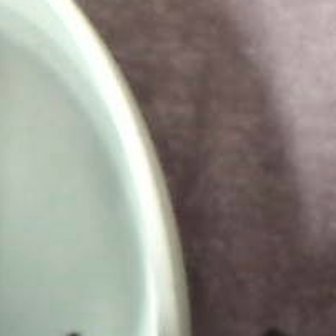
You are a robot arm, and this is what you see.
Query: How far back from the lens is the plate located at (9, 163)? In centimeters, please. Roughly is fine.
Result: The plate located at (9, 163) sits about 16 cm away.
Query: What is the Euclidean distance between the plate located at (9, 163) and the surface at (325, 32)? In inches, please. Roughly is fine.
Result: They're about 3 in apart.
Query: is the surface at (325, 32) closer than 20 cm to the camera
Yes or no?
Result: Yes
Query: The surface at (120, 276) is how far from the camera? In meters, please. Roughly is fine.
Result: Estimated at 0.14 m.
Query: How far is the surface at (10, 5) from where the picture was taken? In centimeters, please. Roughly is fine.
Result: About 15 cm.
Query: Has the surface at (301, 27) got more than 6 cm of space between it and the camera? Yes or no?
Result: Yes
